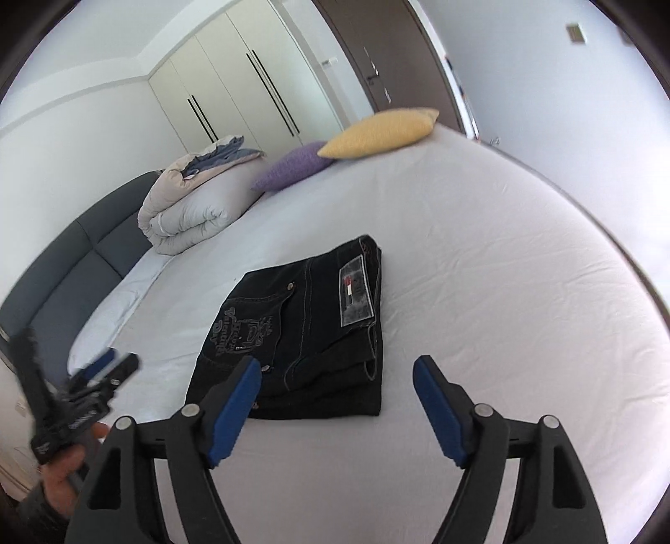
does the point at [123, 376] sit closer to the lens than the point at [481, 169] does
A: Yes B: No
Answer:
A
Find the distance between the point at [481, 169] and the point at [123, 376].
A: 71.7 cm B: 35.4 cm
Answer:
A
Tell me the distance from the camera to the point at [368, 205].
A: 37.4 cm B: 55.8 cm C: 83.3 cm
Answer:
B
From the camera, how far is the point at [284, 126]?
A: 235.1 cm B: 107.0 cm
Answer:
A
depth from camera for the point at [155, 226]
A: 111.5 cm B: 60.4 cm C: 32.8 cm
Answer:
A
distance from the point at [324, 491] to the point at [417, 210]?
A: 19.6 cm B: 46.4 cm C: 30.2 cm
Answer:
B
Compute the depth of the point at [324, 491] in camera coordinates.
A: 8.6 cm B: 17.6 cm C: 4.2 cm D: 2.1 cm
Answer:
B
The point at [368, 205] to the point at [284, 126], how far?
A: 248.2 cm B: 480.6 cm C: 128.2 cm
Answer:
A
